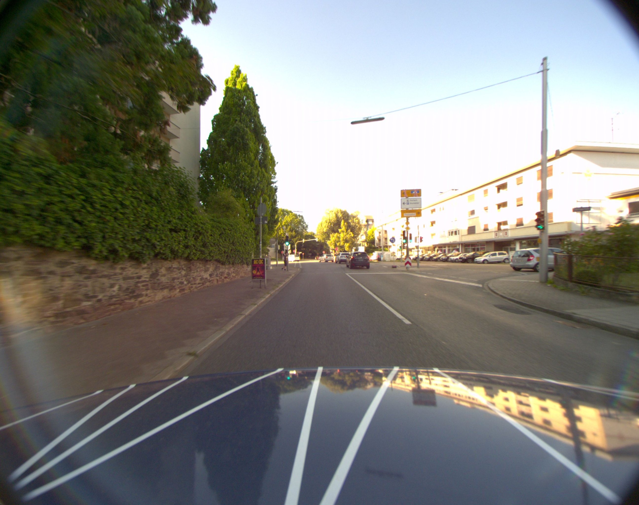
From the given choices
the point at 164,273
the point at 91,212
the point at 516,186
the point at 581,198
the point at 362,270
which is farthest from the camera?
the point at 516,186

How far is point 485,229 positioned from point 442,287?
110 feet

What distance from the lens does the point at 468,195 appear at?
3971 cm

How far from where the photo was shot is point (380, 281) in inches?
477

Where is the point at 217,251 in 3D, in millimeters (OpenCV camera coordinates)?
(-4443, -157, 9662)

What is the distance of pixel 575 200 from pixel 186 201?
3653 cm

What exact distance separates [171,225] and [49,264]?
2.84 metres

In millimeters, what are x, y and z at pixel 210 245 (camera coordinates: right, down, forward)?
(-4365, -382, 8898)

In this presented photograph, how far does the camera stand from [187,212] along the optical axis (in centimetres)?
765

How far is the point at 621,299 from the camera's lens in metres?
5.99

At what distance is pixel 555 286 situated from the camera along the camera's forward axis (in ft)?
28.6

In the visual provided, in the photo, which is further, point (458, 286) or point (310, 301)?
point (458, 286)

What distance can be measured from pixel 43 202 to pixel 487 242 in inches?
1750

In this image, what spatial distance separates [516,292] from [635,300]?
2.71 m

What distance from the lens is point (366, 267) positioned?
67.7ft

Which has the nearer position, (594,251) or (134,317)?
(134,317)

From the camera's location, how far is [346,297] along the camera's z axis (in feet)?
27.4

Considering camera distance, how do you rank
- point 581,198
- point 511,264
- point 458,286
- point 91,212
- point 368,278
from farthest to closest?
point 581,198
point 511,264
point 368,278
point 458,286
point 91,212

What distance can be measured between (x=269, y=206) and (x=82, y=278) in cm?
2530

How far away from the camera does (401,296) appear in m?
8.24

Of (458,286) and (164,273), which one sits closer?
(164,273)

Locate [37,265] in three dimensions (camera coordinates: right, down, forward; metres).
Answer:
(-4.85, 0.17, 3.84)

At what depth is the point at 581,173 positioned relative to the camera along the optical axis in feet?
80.3
